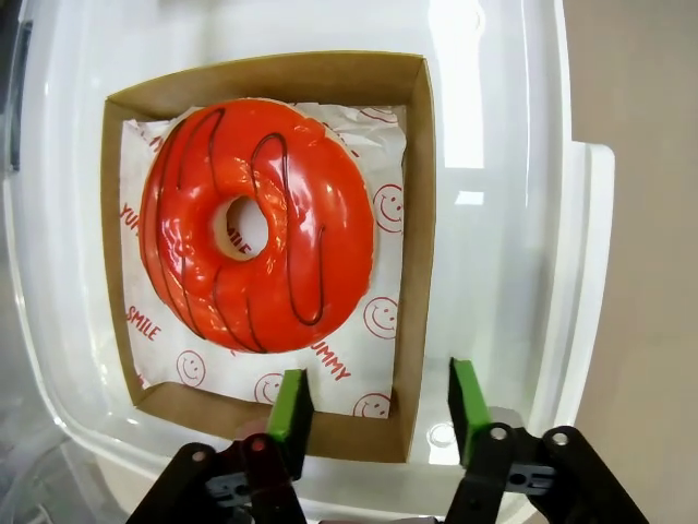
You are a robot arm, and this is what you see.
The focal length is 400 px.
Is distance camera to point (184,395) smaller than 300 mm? Yes
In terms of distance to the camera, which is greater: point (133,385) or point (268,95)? Point (133,385)
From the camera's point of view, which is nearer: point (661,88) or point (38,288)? Point (661,88)
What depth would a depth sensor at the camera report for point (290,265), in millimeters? 123 mm
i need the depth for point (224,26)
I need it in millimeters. 147 mm
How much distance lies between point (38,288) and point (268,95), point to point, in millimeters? 196 mm
